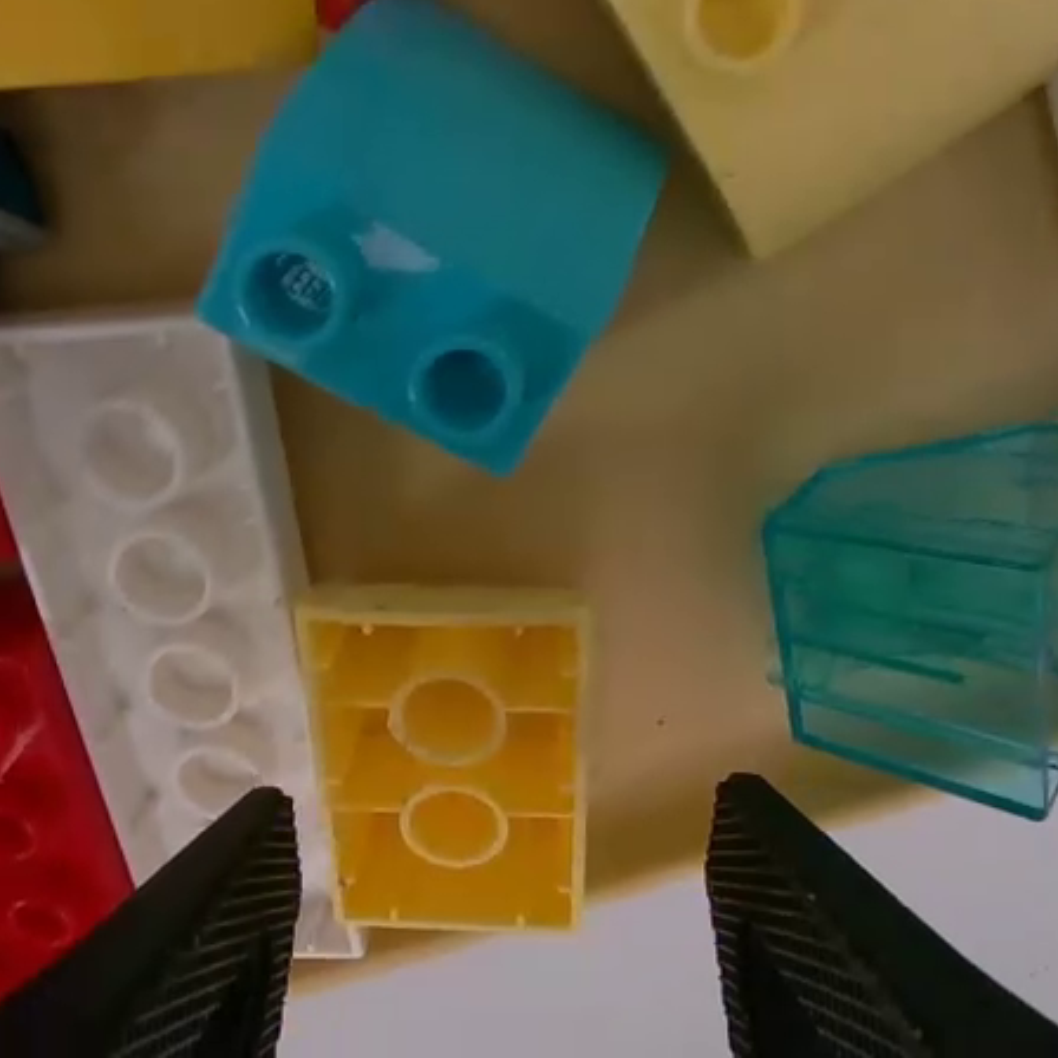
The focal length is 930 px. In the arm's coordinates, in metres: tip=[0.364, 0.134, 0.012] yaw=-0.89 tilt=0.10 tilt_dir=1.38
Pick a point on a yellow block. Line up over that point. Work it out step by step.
Yellow block: pixel (447, 761)
Spot straight below the gripper: (515, 731)
Offset right in the picture ≈ -0.008 m
Offset up in the picture ≈ -0.004 m
Picture right, in the arm's axes = (cos(yaw), sin(yaw)) = (cos(-0.89), sin(-0.89)) = (0.629, -0.777)
Picture up, in the arm's axes = (-sin(yaw), cos(yaw)) = (0.777, 0.629)
Move = offset right × picture right + offset up × picture up = -0.008 × (0.629, -0.777) + (-0.004) × (0.777, 0.629) = (-0.008, 0.004) m
Goal = tip + move = (0.364, 0.134) + (-0.008, 0.004) = (0.356, 0.138) m
Length of the move = √((-0.008)² + 0.004²) = 0.009 m
Lined up to begin with (within 0.02 m)? 0.009 < 0.02, so yes
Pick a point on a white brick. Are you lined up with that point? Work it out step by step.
White brick: pixel (164, 565)
Spot straight below the gripper: (515, 731)
Offset right in the picture ≈ -0.043 m
Offset up in the picture ≈ 0.019 m
Picture right, in the arm's axes = (cos(yaw), sin(yaw)) = (cos(-0.89), sin(-0.89)) = (0.629, -0.777)
Picture up, in the arm's axes = (-sin(yaw), cos(yaw)) = (0.777, 0.629)
Move = offset right × picture right + offset up × picture up = -0.043 × (0.629, -0.777) + 0.019 × (0.777, 0.629) = (-0.012, 0.045) m
Goal = tip + move = (0.364, 0.134) + (-0.012, 0.045) = (0.352, 0.179) m
Length of the move = √((-0.012)² + 0.045²) = 0.047 m
Lined up (within 0.02 m)? 0.047 ≥ 0.02, so no
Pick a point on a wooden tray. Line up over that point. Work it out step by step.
Wooden tray: pixel (669, 610)
Spot straight below the gripper: (515, 731)
Offset right in the picture ≈ 0.019 m
Offset up in the picture ≈ 0.008 m
Picture right, in the arm's axes = (cos(yaw), sin(yaw)) = (cos(-0.89), sin(-0.89)) = (0.629, -0.777)
Picture up, in the arm's axes = (-sin(yaw), cos(yaw)) = (0.777, 0.629)
Move = offset right × picture right + offset up × picture up = 0.019 × (0.629, -0.777) + 0.008 × (0.777, 0.629) = (0.018, -0.010) m
Goal = tip + move = (0.364, 0.134) + (0.018, -0.010) = (0.382, 0.124) m
Length of the move = √(0.018² + (-0.010)²) = 0.021 m
Lined up to begin with (within 0.02 m)? 0.021 ≥ 0.02, so no
